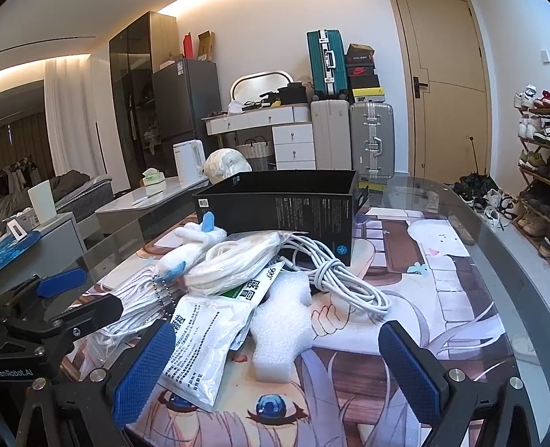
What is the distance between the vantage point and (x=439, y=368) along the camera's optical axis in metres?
0.058

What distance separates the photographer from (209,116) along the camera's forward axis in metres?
2.180

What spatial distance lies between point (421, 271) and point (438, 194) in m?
0.340

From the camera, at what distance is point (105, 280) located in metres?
0.261

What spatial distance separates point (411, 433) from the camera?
0.079 metres

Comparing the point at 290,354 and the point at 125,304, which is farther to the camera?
the point at 125,304

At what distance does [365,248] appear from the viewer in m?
0.269

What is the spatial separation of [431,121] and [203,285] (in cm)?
252.7

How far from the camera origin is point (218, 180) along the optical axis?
63.0 cm

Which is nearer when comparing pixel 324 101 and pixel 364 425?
pixel 364 425

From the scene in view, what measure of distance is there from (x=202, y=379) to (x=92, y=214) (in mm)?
1982

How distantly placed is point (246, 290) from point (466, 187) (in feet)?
7.158

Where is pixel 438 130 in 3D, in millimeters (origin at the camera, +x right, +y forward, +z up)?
(1551, 1884, 951)

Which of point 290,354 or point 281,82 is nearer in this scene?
point 290,354

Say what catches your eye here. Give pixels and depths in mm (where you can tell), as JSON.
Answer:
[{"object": "open black box", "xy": [278, 209], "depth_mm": 242}, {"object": "white pouch", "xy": [201, 350], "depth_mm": 138}, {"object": "white cable", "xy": [346, 286]}, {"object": "cream rope coil", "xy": [234, 267]}]

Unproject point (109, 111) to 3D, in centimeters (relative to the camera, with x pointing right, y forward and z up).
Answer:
(-213.7, 245.1, 153.8)

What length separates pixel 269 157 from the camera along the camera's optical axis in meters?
2.193

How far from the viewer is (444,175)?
201.8cm
